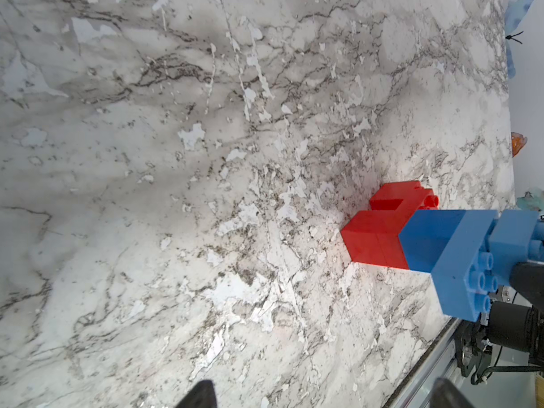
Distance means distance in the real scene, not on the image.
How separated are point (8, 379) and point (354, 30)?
0.993ft

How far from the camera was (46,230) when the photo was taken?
0.479 ft

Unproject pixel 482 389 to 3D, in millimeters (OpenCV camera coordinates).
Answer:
(346, 286, 435)

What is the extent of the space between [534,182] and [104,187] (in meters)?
0.804

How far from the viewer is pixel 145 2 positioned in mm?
170

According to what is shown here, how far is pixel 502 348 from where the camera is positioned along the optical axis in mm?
458

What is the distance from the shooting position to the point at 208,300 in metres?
0.186

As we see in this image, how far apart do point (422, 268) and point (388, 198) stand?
7.1 cm

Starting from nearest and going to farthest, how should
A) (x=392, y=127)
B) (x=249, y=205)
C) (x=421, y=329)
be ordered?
(x=249, y=205) → (x=392, y=127) → (x=421, y=329)

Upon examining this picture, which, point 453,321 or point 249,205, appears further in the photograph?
point 453,321

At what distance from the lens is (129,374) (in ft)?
0.531

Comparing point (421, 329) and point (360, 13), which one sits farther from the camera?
point (421, 329)

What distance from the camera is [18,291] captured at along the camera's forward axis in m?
0.141

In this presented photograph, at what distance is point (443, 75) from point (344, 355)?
0.335 metres

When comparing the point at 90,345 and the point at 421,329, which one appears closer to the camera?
the point at 90,345

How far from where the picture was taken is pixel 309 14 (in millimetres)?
233

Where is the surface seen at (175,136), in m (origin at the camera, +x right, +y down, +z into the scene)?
(-0.051, -0.034, 0.177)

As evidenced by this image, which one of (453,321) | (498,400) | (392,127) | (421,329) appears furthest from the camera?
(498,400)

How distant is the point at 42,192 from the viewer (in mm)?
146

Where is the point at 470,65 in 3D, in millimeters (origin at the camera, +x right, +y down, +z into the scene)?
(290, -190, 410)

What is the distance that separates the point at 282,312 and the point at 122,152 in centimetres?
13.7

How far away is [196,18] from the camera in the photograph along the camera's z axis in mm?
185

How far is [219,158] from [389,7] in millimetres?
237
